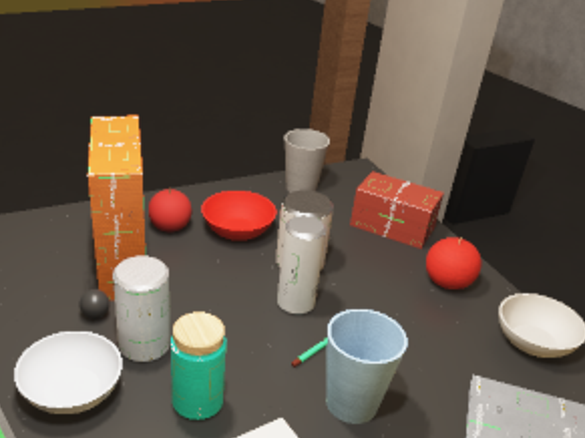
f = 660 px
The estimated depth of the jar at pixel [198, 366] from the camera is 680 mm.
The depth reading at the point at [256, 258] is 1007 mm.
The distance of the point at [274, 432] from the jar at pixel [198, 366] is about 112 mm.
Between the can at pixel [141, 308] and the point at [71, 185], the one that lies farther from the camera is the point at [71, 185].
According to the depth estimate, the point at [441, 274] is 958 mm from the camera.
